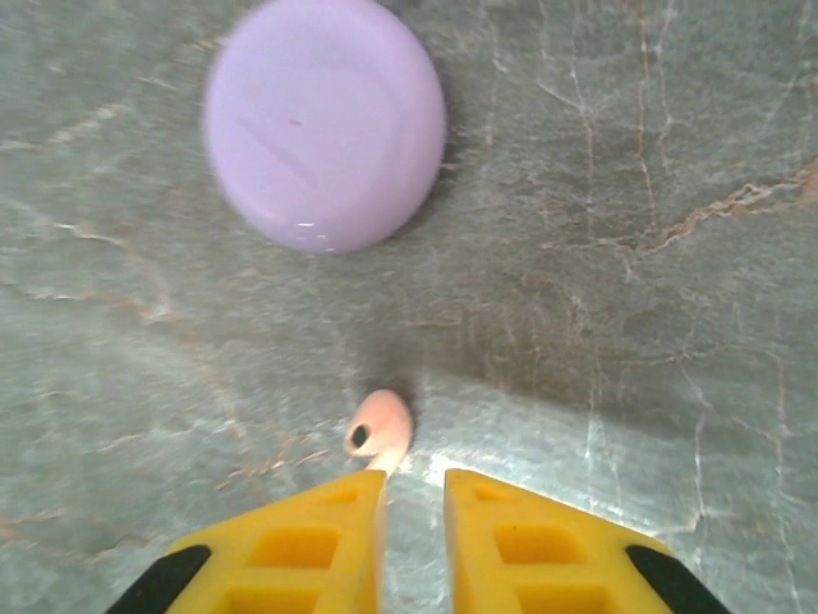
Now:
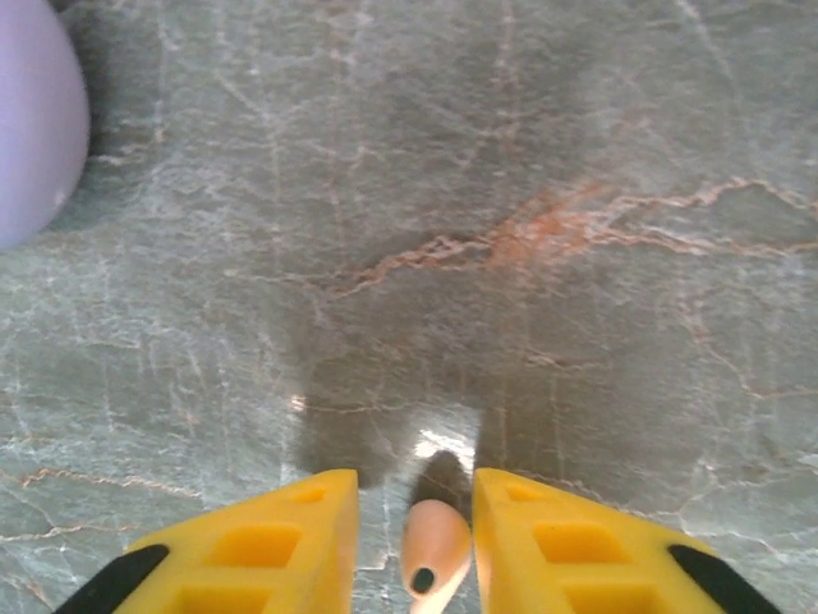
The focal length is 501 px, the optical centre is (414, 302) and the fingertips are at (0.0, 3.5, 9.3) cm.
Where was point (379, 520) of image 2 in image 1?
[689, 474]
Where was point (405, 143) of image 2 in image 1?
[711, 108]
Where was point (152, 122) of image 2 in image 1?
[484, 130]
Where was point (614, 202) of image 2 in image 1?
out of view
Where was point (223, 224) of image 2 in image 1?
[541, 204]
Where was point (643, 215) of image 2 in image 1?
out of view
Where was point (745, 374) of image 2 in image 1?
out of view
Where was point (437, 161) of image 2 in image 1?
[743, 118]
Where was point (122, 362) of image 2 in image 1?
[443, 339]
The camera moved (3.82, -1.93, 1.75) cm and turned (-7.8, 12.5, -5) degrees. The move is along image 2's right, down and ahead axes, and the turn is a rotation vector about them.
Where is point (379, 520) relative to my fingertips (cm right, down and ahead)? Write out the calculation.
Match in image 1: (689, 474)
Lens distortion: small
Without the rotation = (689, 474) rotated by (7.8, -12.5, 5) degrees = (542, 406)
Disparity in x = 542 - 379 = 163 px
Pixels from centre = 542 - 414 = 128 px
Depth = (focal length * move right - pixels from centre * move ahead) / disparity = (501 * 3.82 - 128 * 1.75) / 163 = (1913.82 - 224) / 163 = 1689.82 / 163 = 10.4 cm
Right of the camera = (x - centre x) * depth / focal length = (379 - 414) * 10.4 / 501 = -0.7 cm
Down from the camera = (y - centre y) * depth / focal length = (520 - 302) * 10.4 / 501 = 4.5 cm
From the fingertips = (right, down, depth) - fingertips = (-0.7, 4.5, 10.4) - (0.0, 3.5, 9.3) = (-0.7, 1.0, 1.1) cm
Would the fingertips close on that exact spot? maybe
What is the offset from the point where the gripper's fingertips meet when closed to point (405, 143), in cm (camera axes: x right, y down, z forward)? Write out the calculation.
Match in image 1: (711, 108)
Lens distortion: small
Without the rotation = (711, 108) rotated by (7.8, -12.5, 5) degrees = (608, 71)
Disparity in x = 608 - 405 = 203 px
Pixels from centre = 608 - 414 = 194 px
Depth = (focal length * move right - pixels from centre * move ahead) / disparity = (501 * 3.82 - 194 * 1.75) / 203 = (1913.82 - 339.5) / 203 = 1574.32 / 203 = 7.8 cm
Right of the camera = (x - centre x) * depth / focal length = (405 - 414) * 7.8 / 501 = -0.1 cm
Down from the camera = (y - centre y) * depth / focal length = (143 - 302) * 7.8 / 501 = -2.5 cm
From the fingertips = (right, down, depth) - fingertips = (-0.1, -2.5, 7.8) - (0.0, 3.5, 9.3) = (-0.1, -6.0, -1.5) cm
Would the fingertips close on that exact spot? no
